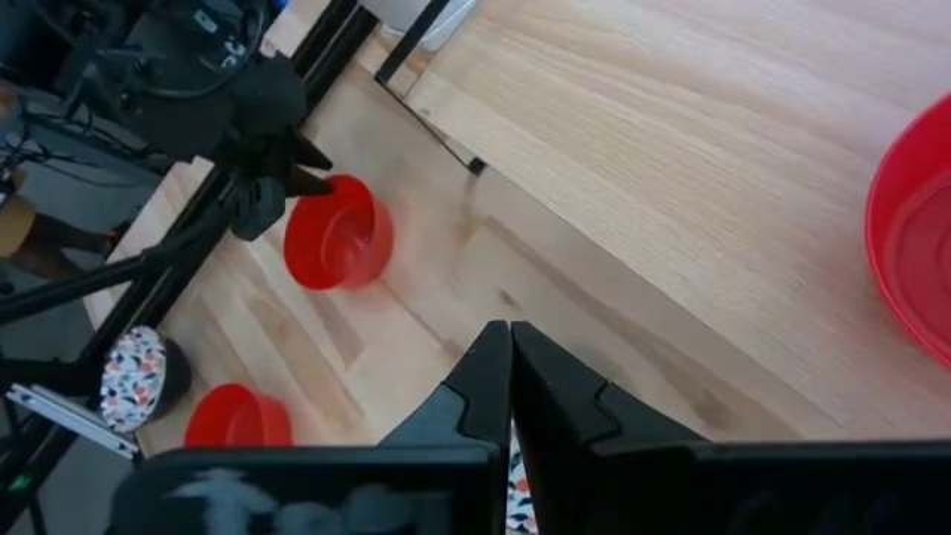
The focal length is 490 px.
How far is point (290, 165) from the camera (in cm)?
44.3
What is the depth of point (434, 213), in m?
0.482
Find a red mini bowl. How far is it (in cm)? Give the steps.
Pixel: (239, 418)
Endpoints: (192, 415), (287, 415)
Size in the image = 287 - 192 = 95 px
Real size ≈ 10.1 cm
Depth = focal length × real size / size in the image = 490 × 10.1 / 95 = 52.1 cm
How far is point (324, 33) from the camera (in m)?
0.605
